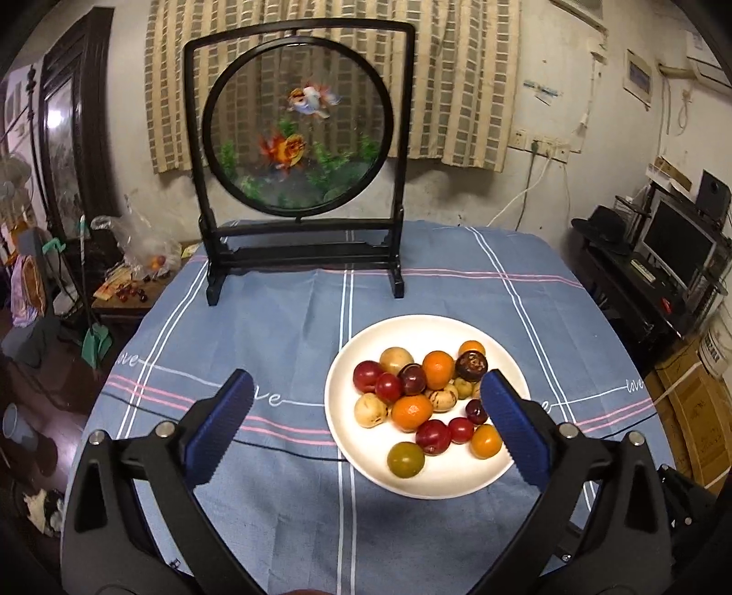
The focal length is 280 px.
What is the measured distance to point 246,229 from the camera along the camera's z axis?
454 millimetres

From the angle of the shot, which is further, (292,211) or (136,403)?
(292,211)

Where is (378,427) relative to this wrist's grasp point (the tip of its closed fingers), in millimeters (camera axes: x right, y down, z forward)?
(15, 123, 167)

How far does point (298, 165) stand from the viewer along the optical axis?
0.401 m

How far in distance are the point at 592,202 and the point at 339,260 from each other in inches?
53.60

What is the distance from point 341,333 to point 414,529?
28.7cm

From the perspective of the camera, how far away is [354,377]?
31.8cm

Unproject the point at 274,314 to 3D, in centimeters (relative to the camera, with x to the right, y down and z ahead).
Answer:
(-14.6, 3.9, 43.2)

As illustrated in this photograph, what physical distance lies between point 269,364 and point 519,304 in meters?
0.431

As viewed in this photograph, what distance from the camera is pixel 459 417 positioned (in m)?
0.282

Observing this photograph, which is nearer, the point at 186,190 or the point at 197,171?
the point at 197,171

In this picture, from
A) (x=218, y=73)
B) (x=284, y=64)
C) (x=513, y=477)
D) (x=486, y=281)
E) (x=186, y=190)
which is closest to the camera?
(x=513, y=477)

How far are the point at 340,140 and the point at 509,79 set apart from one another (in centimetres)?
78.1

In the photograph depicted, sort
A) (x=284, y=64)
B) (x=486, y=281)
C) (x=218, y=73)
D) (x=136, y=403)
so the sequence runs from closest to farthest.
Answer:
(x=136, y=403), (x=284, y=64), (x=486, y=281), (x=218, y=73)

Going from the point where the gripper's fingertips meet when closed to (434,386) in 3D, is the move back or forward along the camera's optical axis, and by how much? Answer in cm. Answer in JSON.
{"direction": "forward", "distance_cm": 16.3}

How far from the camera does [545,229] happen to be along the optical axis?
1156mm

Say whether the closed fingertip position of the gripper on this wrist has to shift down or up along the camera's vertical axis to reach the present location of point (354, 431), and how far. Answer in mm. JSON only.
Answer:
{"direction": "down", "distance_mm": 124}

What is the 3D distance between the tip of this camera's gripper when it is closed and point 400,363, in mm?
215

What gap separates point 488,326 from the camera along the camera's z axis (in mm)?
424

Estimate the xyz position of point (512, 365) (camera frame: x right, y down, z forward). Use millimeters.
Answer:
(198, 102, 335)

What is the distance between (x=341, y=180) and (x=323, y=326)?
23.2cm

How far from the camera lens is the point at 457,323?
1.284 ft

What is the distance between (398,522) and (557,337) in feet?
1.254

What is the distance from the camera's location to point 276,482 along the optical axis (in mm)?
239

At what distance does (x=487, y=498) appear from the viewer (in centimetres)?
22.6

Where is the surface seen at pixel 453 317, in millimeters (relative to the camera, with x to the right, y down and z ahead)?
(144, 44, 444)

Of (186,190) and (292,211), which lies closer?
(292,211)
